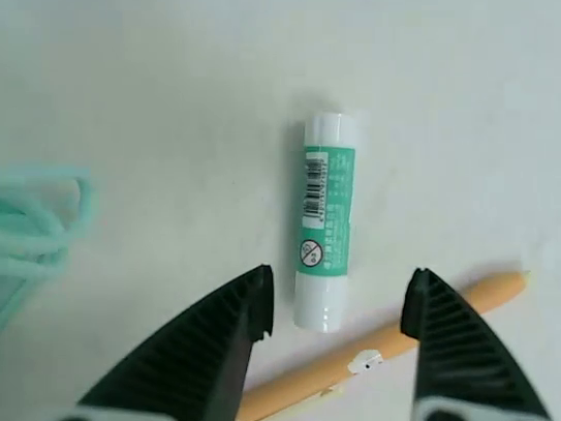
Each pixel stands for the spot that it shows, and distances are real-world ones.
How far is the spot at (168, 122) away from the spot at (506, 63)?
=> Around 13.6 centimetres, point to point.
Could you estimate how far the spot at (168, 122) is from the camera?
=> Roughly 18.9 centimetres from the viewpoint.
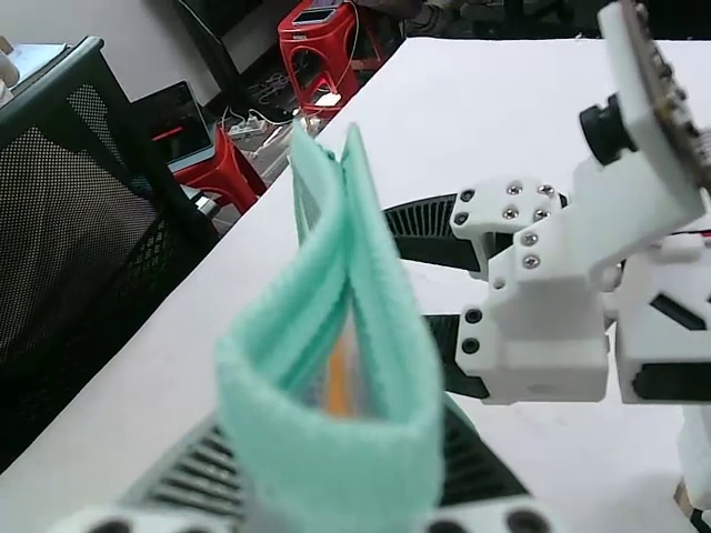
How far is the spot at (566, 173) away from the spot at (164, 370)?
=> Around 41.0 centimetres, point to point.
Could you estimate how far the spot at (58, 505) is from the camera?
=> Roughly 41.3 centimetres from the viewpoint.
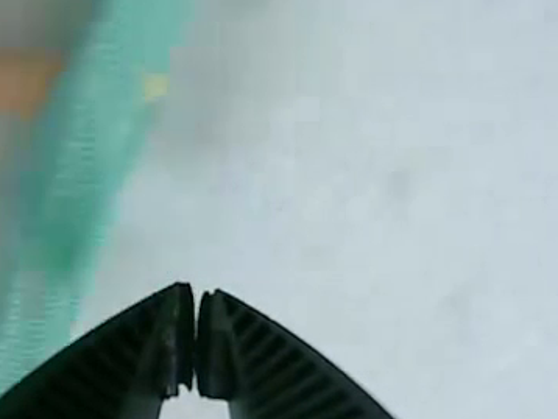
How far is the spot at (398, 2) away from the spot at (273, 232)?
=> Around 5.2 centimetres, point to point.
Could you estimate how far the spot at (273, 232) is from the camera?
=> Roughly 15.0 centimetres from the viewpoint.
